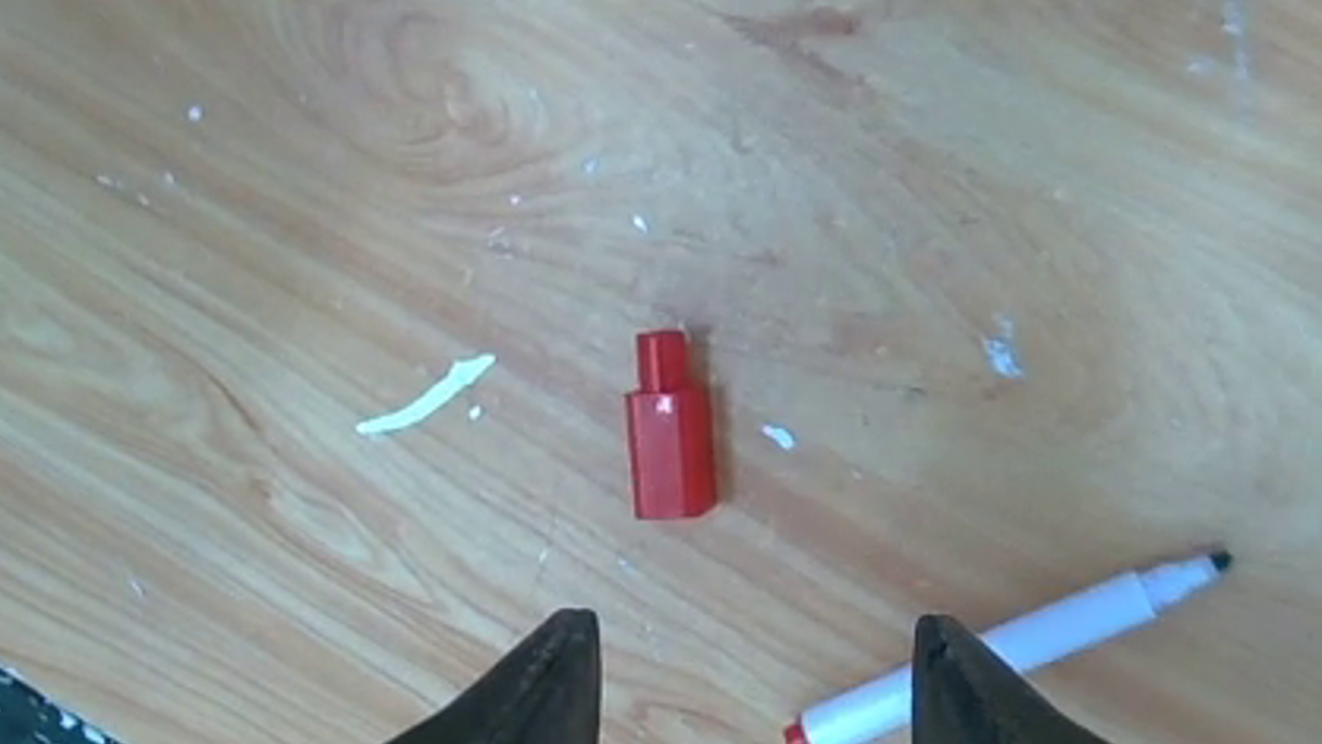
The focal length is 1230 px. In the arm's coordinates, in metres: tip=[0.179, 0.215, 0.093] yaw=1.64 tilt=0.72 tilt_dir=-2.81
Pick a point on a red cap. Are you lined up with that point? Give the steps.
Red cap: at (670, 436)
Spot straight below the gripper: (828, 509)
Gap right in the picture ≈ -0.027 m
Gap up in the picture ≈ 0.014 m
Picture right, in the arm's axes = (cos(yaw), sin(yaw)) = (cos(1.64), sin(1.64)) = (-0.069, 0.998)
Picture up, in the arm's axes = (-sin(yaw), cos(yaw)) = (-0.998, -0.069)
Move = gap right × picture right + gap up × picture up = -0.027 × (-0.069, 0.998) + 0.014 × (-0.998, -0.069) = (-0.012, -0.028) m
Goal = tip + move = (0.179, 0.215) + (-0.012, -0.028) = (0.167, 0.187) m
Length of the move = √((-0.012)² + (-0.028)²) = 0.030 m
Lined up (within 0.02 m)? 0.030 ≥ 0.02, so no
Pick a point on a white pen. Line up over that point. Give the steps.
White pen: at (1083, 619)
Spot straight below the gripper: (828, 509)
Gap right in the picture ≈ 0.046 m
Gap up in the picture ≈ -0.016 m
Picture right, in the arm's axes = (cos(yaw), sin(yaw)) = (cos(1.64), sin(1.64)) = (-0.069, 0.998)
Picture up, in the arm's axes = (-sin(yaw), cos(yaw)) = (-0.998, -0.069)
Move = gap right × picture right + gap up × picture up = 0.046 × (-0.069, 0.998) + (-0.016) × (-0.998, -0.069) = (0.013, 0.047) m
Goal = tip + move = (0.179, 0.215) + (0.013, 0.047) = (0.192, 0.262) m
Length of the move = √(0.013² + 0.047²) = 0.049 m
Lined up before the move (within 0.02 m)? 0.049 ≥ 0.02, so no
